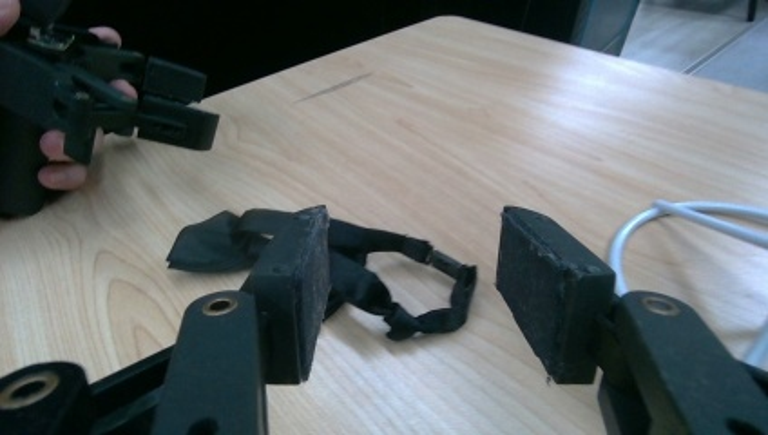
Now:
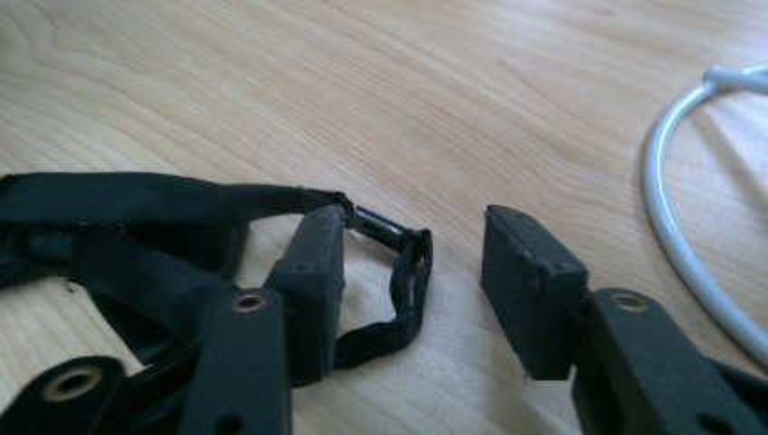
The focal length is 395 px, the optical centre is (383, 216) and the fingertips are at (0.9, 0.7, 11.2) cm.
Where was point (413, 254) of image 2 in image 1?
[465, 282]
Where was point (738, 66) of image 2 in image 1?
[675, 201]
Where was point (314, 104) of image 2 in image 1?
[405, 193]
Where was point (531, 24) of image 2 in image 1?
[547, 160]
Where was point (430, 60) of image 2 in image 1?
[479, 175]
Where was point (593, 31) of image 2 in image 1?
[587, 169]
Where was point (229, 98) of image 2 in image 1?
[351, 183]
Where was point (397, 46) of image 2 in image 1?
[459, 164]
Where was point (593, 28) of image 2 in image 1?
[588, 167]
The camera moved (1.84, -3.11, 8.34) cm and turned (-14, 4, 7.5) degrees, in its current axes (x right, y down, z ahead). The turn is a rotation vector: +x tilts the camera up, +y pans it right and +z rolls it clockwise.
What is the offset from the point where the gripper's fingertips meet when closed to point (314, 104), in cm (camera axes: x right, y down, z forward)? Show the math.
Same point in image 1: (405, 193)
Lens distortion: small
With the camera's turn undone = (405, 193) rotated by (14, -4, -7.5) degrees = (368, 92)
Parallax in x = 368 − 314 = 54 px
Pixels from centre = 368 − 383 = -15 px
Depth = (focal length × move right − pixels from centre × move ahead) ÷ parallax = (395 × 1.84 − (-15) × 8.34) ÷ 54 = (726.8 − (-125.1)) ÷ 54 = 851.9 ÷ 54 = 15.8 cm
Right of the camera = (x − centre x) × depth ÷ focal length = (314 − 383) × 15.8 ÷ 395 = -2.8 cm
Down from the camera = (y − centre y) × depth ÷ focal length = (104 − 216) × 15.8 ÷ 395 = -4.5 cm
Offset = (right, down, depth) − fingertips = (-2.8, -4.5, 15.8) − (0.9, 0.7, 11.2) = (-3.7, -5.2, 4.6) cm
Would the fingertips close on that exact spot? no
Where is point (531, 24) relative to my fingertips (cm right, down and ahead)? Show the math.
Same point in image 1: (547, 160)
Lens distortion: small
With the camera's turn undone = (547, 160) rotated by (14, -4, -7.5) degrees = (511, 38)
Parallax in x = 511 − 531 = -20 px
Pixels from centre = 511 − 383 = 128 px
Depth = (focal length × move right − pixels from centre × move ahead) ÷ parallax = (395 × 1.84 − 128 × 8.34) ÷ (-20) = (726.8 − 1067.52) ÷ (-20) = -340.72 ÷ (-20) = 17.0 cm
Right of the camera = (x − centre x) × depth ÷ focal length = (531 − 383) × 17.0 ÷ 395 = 6.4 cm
Down from the camera = (y − centre y) × depth ÷ focal length = (24 − 216) × 17.0 ÷ 395 = -8.3 cm
Offset = (right, down, depth) − fingertips = (6.4, -8.3, 17.0) − (0.9, 0.7, 11.2) = (5.5, -9.0, 5.8) cm
Would the fingertips close on that exact spot? no
